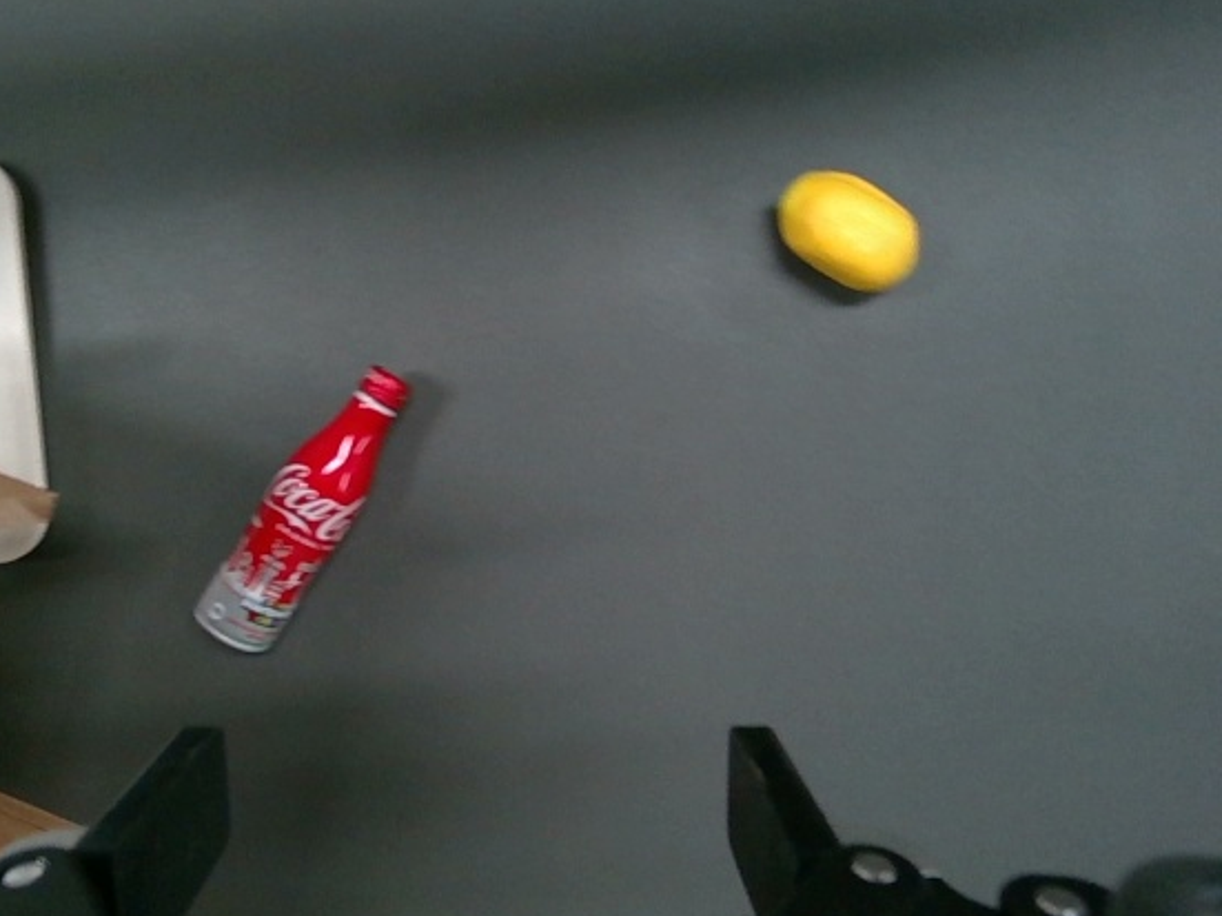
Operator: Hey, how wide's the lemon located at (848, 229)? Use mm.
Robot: 57 millimeters
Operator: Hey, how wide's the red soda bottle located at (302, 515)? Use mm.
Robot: 53 millimeters
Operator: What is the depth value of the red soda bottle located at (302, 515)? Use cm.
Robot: 50.8 centimeters
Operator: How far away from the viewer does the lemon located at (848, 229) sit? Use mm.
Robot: 478 millimeters
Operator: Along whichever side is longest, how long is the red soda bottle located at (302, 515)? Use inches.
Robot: 7.7 inches
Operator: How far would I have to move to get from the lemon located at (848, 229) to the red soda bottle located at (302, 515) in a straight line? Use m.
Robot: 0.354 meters
